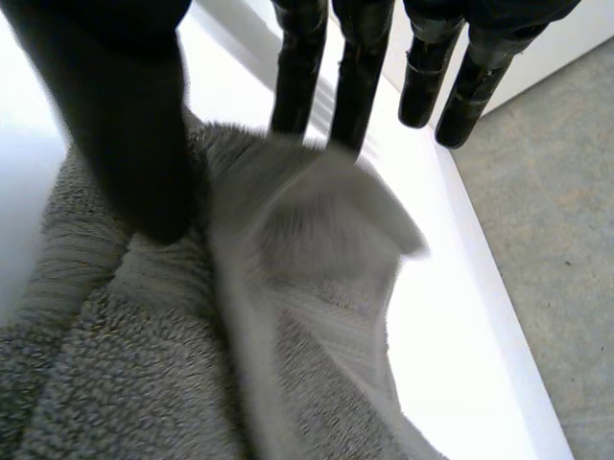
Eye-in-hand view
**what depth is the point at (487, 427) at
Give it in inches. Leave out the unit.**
14.9

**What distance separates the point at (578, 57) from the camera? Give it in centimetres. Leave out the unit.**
69.6

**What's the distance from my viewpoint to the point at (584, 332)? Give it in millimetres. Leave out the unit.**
538

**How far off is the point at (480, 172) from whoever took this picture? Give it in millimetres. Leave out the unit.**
760

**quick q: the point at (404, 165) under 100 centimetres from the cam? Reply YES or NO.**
YES

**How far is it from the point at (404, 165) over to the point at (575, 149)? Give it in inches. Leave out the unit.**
13.2

